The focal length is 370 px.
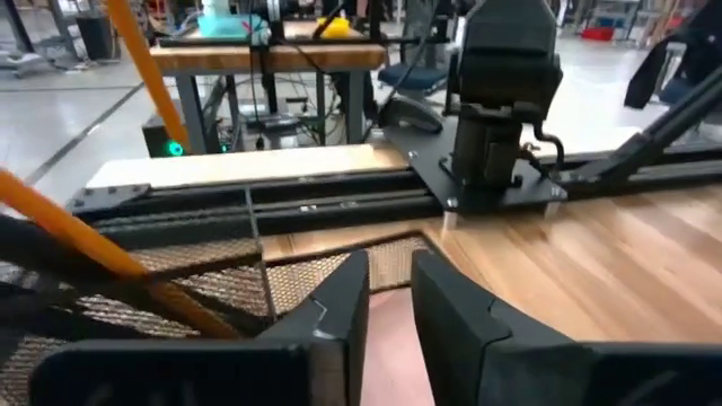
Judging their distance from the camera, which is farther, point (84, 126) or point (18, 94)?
point (18, 94)

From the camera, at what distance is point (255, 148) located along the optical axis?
6.715ft

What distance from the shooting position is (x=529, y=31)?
10.71 inches

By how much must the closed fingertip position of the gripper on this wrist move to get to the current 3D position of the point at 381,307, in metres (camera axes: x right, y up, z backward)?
(0.002, -0.046, -0.125)

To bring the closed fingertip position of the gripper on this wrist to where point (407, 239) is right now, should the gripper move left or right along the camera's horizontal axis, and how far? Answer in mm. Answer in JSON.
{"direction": "right", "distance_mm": 28}

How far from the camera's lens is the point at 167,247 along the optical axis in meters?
0.285

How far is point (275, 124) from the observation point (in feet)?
7.094

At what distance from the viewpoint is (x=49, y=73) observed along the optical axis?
13.260 ft

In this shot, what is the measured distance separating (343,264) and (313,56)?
1.199m

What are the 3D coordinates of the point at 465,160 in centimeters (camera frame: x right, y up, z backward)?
(9.6, 4.3, -34.6)

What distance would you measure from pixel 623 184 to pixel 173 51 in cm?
125.3

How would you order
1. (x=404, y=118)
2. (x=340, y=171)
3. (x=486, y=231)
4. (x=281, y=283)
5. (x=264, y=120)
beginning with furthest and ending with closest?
(x=264, y=120)
(x=404, y=118)
(x=340, y=171)
(x=486, y=231)
(x=281, y=283)

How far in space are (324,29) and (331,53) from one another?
7.12 inches

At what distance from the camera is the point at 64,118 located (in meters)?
2.937

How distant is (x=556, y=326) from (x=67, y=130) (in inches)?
138.14

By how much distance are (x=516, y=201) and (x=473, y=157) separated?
55 millimetres

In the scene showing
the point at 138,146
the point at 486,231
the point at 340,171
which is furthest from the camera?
the point at 138,146

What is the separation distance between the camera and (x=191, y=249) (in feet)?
0.936

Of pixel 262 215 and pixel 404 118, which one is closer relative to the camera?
pixel 262 215

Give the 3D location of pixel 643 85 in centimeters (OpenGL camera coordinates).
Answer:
(186.8, 80.6, -241.0)

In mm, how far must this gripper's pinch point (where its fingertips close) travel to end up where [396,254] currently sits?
187

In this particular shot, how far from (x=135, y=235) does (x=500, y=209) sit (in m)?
0.304

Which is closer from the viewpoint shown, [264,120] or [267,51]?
[267,51]

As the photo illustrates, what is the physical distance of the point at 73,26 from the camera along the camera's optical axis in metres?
4.340

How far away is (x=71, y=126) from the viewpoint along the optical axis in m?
2.805

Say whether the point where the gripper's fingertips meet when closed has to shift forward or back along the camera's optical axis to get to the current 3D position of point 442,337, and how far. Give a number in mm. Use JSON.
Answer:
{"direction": "back", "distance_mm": 33}

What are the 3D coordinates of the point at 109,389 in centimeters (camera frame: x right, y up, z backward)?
(-2.5, -1.8, -3.5)
